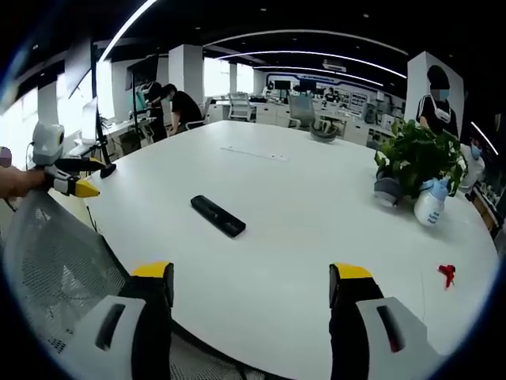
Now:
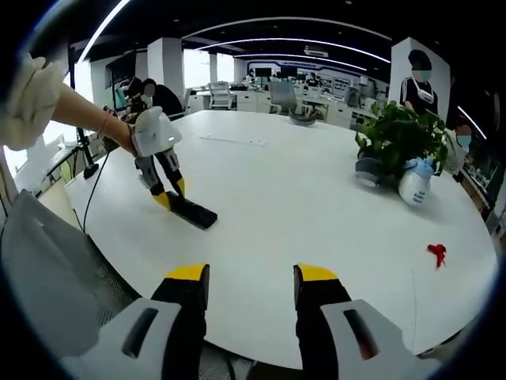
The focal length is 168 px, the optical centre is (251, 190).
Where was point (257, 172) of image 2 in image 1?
[279, 187]
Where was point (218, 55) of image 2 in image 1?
[238, 65]
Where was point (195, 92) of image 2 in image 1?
[215, 101]
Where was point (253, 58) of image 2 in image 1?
[272, 70]
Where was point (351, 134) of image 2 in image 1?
[370, 153]
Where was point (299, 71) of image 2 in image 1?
[317, 85]
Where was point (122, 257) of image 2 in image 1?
[137, 262]
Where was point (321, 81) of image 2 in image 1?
[339, 96]
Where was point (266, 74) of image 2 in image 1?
[285, 87]
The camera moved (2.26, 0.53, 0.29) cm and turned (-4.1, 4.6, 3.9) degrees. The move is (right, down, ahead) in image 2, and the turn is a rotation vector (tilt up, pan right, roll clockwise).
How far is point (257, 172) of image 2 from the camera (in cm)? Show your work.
Match in image 1: (279, 187)
Lens distortion: small
With the camera's turn undone = (279, 187) rotated by (4.1, -4.6, -3.9) degrees = (265, 174)
Parallax in x = 265 - 257 = 8 px, too small to triangulate
Depth ≈ 45.8 cm
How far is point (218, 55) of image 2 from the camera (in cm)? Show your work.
Match in image 1: (238, 65)
Lens distortion: too large to triangulate
Depth ≈ 447.2 cm
